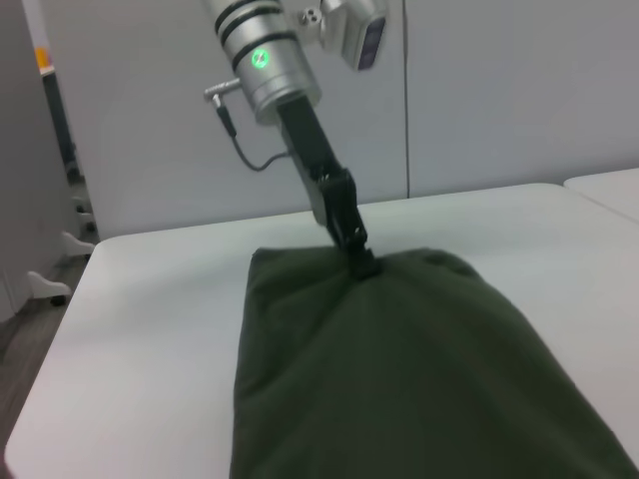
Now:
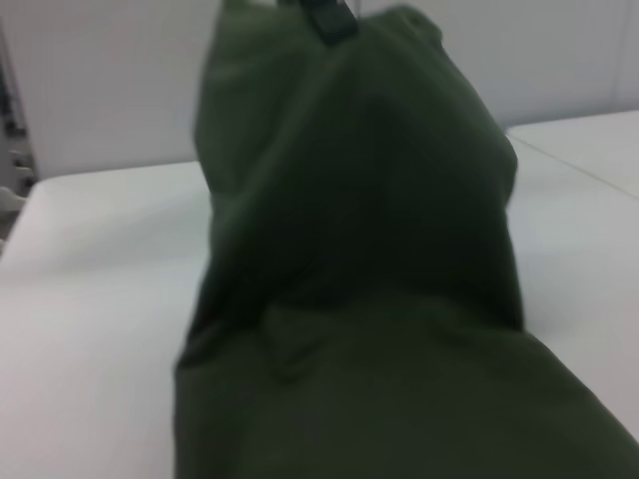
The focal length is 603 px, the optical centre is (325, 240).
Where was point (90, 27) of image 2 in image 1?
[147, 94]
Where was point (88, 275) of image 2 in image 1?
[140, 341]
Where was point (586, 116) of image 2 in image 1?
out of view
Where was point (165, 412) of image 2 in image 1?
out of view
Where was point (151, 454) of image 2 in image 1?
out of view
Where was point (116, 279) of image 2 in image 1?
[167, 346]
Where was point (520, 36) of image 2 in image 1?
[573, 87]
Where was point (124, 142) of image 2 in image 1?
[178, 201]
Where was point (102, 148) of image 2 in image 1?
[157, 207]
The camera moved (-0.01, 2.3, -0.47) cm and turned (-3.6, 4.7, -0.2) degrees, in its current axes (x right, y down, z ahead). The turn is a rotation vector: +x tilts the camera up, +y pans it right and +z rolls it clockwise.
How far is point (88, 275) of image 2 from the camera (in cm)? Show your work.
Match in image 1: (140, 341)
Lens distortion: small
With the camera's turn undone = (140, 341) rotated by (3.6, -4.7, 0.2) degrees = (86, 304)
Parallax in y = 304 - 275 = 29 px
Pixels from centre = 304 - 240 = 64 px
Depth = (focal length · move down - pixels from centre · move ahead) / parallax = (603 · 2.3 - 64 · (-0.47)) / 29 = (1386.9 - (-30.08)) / 29 = 1416.98 / 29 = 48.9 cm
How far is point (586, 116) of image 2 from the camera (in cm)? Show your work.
Match in image 1: out of view, so can't triangulate
Depth ≈ 89.9 cm
